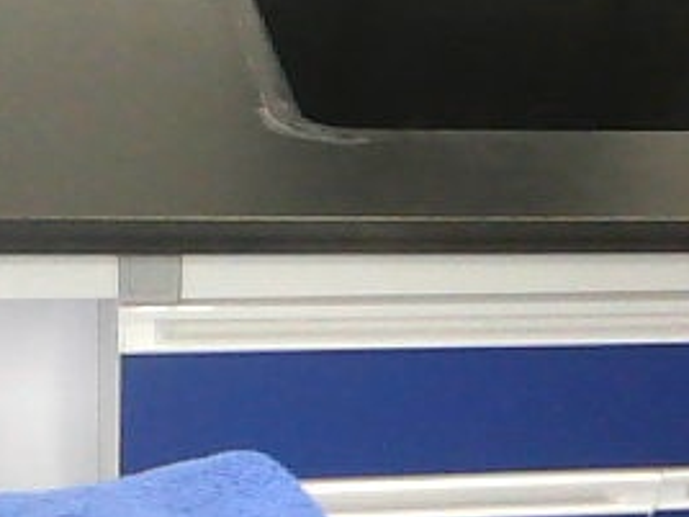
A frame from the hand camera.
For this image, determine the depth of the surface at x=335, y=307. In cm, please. 81 cm
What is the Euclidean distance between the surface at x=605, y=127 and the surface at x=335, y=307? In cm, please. 64 cm
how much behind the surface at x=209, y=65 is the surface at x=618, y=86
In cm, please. 38 cm
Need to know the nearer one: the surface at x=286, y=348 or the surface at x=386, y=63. The surface at x=286, y=348
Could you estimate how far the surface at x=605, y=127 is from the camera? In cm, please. 136 cm
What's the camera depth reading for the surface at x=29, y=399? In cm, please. 122 cm
